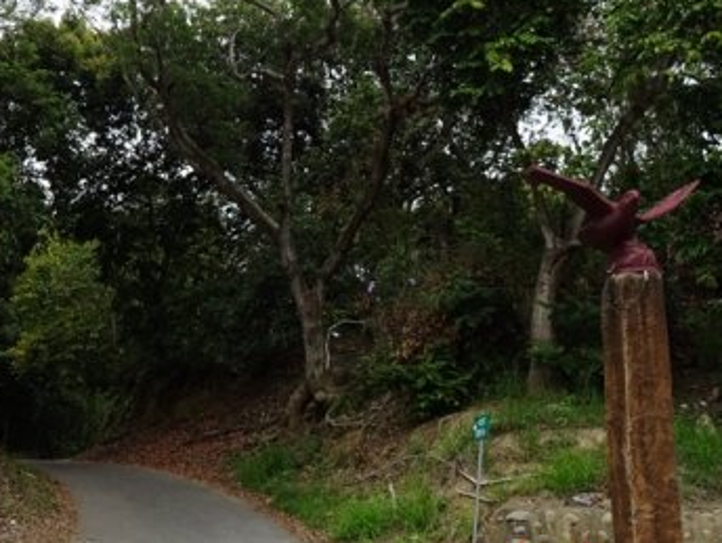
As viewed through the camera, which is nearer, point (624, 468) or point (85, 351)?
point (624, 468)

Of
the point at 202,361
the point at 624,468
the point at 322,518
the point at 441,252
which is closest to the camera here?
the point at 624,468

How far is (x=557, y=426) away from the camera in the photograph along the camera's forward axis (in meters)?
14.2

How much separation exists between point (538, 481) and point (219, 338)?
44.3 feet

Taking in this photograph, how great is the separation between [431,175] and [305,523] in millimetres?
8356

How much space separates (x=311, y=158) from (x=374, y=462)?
864cm

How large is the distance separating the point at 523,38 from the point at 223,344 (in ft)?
41.7

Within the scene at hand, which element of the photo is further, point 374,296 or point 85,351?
point 85,351

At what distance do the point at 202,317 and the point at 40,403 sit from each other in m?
10.4

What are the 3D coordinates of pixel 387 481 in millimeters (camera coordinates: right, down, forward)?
(384, 3095, 15344)

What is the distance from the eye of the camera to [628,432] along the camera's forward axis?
28.4 feet

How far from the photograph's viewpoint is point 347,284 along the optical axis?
74.8 feet

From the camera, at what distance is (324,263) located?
20.5m

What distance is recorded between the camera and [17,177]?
850 inches

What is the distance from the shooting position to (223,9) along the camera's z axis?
20981mm

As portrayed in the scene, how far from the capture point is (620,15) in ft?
44.5

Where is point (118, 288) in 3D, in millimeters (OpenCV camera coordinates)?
(-6667, 462, 28359)

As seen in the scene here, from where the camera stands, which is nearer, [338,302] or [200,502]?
[200,502]

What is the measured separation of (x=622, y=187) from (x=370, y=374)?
5.22 meters

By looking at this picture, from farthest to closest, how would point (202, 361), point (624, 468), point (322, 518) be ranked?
point (202, 361) > point (322, 518) > point (624, 468)

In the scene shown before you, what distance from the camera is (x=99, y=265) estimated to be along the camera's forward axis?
2761 cm

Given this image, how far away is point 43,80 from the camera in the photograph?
75.1 feet

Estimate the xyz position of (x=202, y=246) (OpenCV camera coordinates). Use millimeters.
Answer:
(-4219, -670, 27507)
